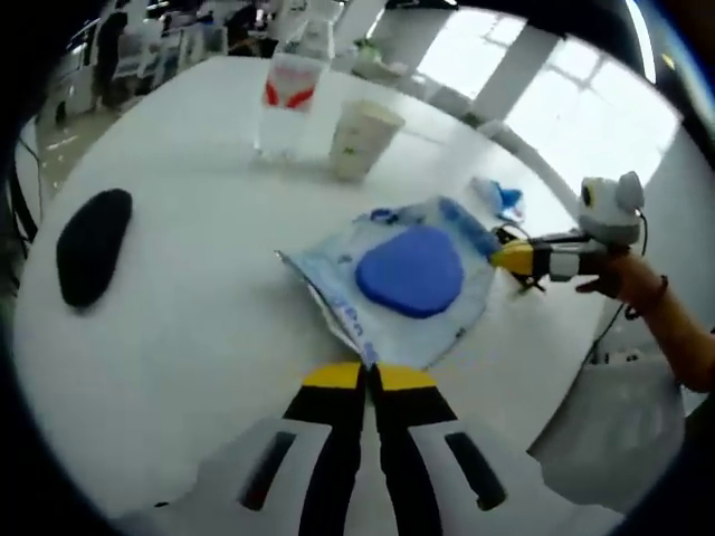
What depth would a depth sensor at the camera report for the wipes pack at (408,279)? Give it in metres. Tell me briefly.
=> 0.175 m, roughly.
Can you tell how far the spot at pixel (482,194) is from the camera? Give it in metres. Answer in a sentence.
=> That's 0.403 m.
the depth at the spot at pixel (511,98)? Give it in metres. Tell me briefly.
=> About 1.934 m from the camera.
